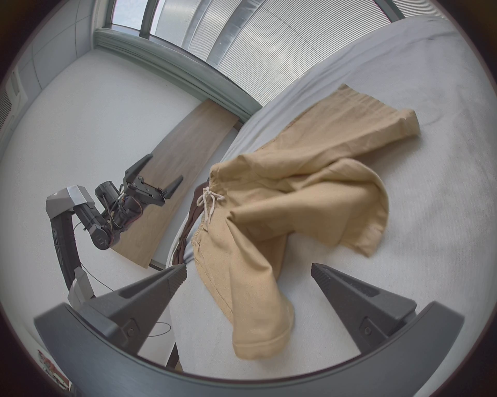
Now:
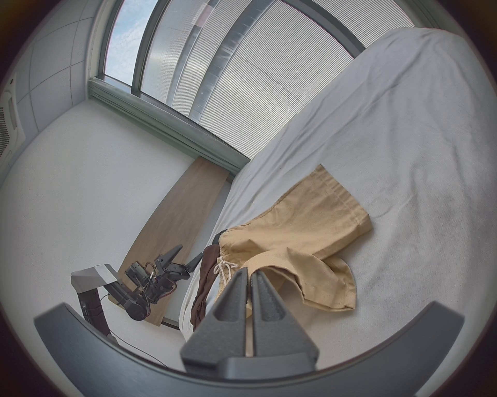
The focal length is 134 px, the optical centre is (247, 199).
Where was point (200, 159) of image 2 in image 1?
[208, 102]
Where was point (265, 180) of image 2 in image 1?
[275, 115]
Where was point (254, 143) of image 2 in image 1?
[270, 91]
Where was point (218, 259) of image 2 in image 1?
[204, 189]
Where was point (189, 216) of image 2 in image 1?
[189, 158]
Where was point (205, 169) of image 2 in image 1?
[212, 112]
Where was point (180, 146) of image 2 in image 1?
[187, 86]
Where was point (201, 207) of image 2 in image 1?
[203, 151]
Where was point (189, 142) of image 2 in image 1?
[197, 82]
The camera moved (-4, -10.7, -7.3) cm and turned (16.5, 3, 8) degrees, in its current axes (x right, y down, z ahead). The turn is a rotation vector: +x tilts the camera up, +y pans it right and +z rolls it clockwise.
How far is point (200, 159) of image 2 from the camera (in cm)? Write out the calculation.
In image 1: (208, 102)
Lens distortion: too large to triangulate
Estimated depth ≈ 138.3 cm
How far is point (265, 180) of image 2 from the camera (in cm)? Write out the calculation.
In image 1: (275, 115)
Lens distortion: too large to triangulate
Estimated depth ≈ 65.9 cm
